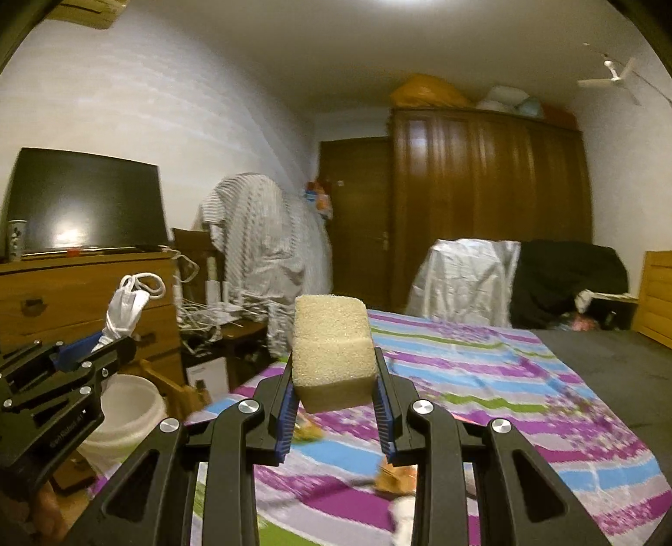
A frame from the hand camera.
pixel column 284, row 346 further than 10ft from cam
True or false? False
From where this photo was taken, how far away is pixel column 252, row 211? 5.0ft
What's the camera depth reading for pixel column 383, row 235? 8.7ft
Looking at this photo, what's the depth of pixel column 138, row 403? 1.4ft
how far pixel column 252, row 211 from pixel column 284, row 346 2.7ft
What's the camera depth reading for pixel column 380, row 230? 8.8ft
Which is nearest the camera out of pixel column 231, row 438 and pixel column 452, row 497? Pixel column 452, row 497
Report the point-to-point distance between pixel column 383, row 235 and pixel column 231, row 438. 8.8ft
